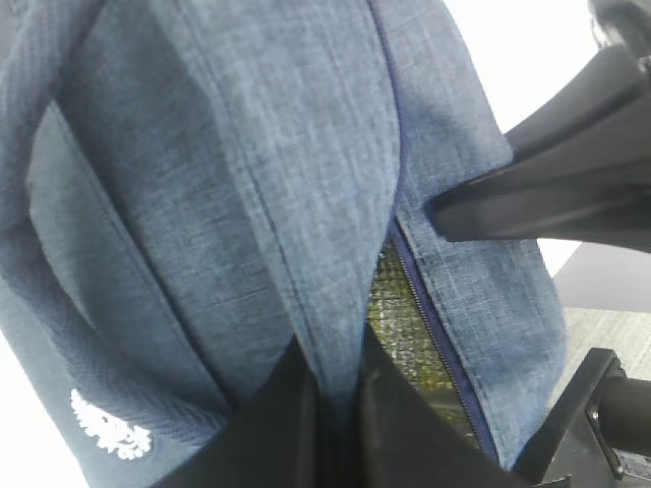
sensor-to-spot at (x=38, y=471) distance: 25.4 centimetres
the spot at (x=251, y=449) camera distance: 7.0 centimetres
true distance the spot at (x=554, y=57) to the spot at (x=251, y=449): 56.5 centimetres
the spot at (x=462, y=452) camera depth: 6.9 centimetres
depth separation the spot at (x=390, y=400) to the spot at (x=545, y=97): 43.3 centimetres
